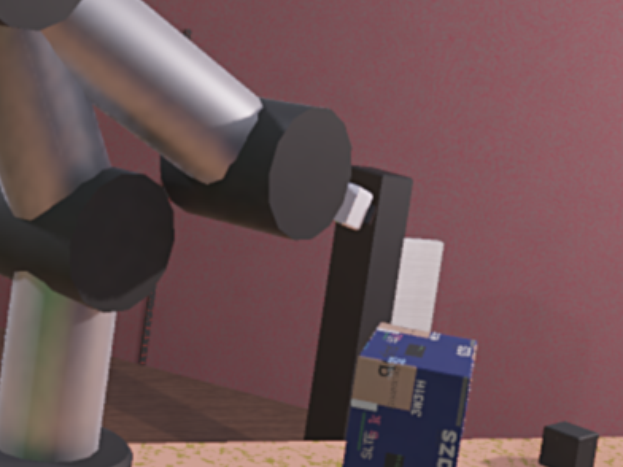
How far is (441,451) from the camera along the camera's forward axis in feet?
1.983

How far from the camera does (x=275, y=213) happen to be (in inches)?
30.43

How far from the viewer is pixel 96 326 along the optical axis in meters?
0.779

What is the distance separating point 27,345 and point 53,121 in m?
0.165

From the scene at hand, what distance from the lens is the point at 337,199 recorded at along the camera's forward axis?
2.725 ft

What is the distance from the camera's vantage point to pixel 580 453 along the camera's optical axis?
103.1 centimetres

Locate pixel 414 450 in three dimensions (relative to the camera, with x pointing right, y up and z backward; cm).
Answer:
(5.5, -11.7, -60.7)

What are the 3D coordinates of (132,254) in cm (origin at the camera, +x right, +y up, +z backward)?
(-12.6, -1.5, -77.0)

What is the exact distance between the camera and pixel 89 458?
0.798 meters

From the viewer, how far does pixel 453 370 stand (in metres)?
0.606

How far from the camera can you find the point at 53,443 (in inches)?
30.61

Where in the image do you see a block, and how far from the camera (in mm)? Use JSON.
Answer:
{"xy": [568, 448], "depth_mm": 1032}
